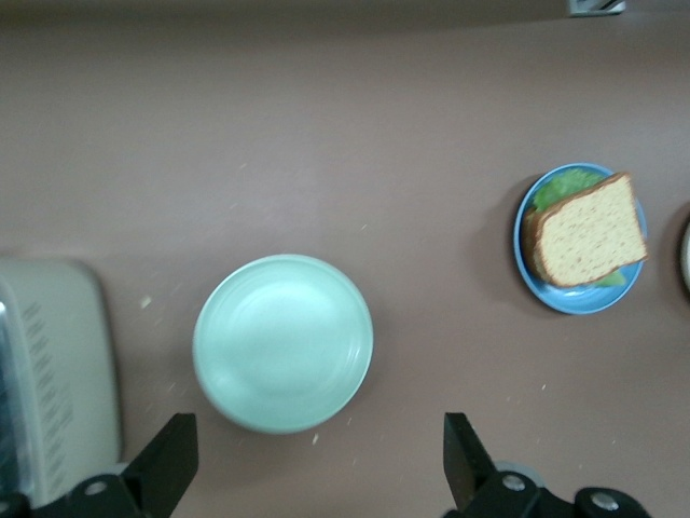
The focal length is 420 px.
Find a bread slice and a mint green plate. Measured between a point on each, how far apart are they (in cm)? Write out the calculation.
Bread slice: pixel (588, 234), depth ≈ 50.6 cm
Mint green plate: pixel (284, 334), depth ≈ 49.0 cm
Offset in the image plane ≈ 38.6 cm
Depth offset = 50.6 - 49.0 = 1.6 cm
Straight-line distance = √(offset in the image plane² + depth offset²) = √(38.6² + 1.6²) = 38.6 cm
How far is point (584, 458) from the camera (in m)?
0.58
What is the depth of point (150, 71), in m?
0.47
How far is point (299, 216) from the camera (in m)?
0.50
